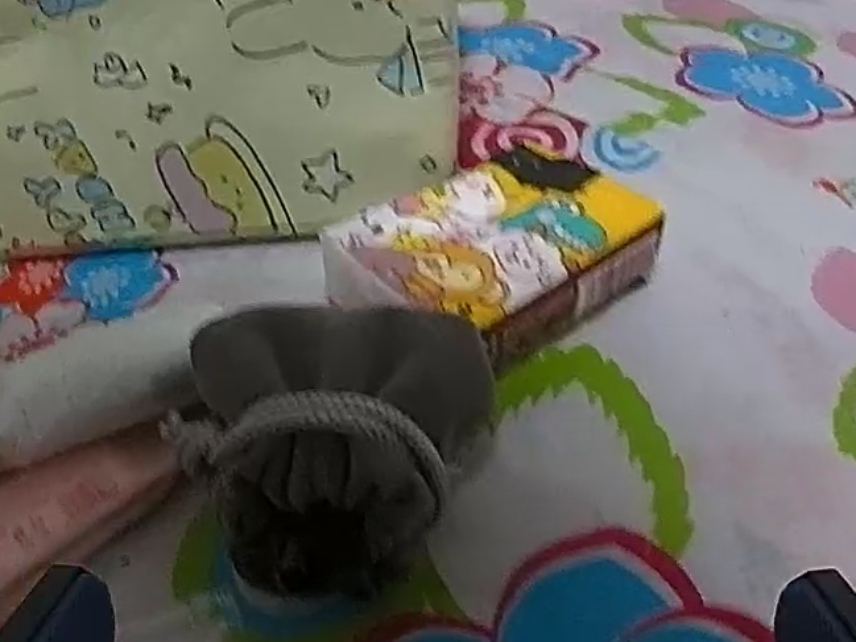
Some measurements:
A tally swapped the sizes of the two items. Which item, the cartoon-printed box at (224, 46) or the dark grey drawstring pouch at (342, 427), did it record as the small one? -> The cartoon-printed box.
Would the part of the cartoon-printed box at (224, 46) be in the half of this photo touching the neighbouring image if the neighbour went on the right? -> No.
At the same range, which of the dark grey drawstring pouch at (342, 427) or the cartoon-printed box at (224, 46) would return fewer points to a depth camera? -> The dark grey drawstring pouch.
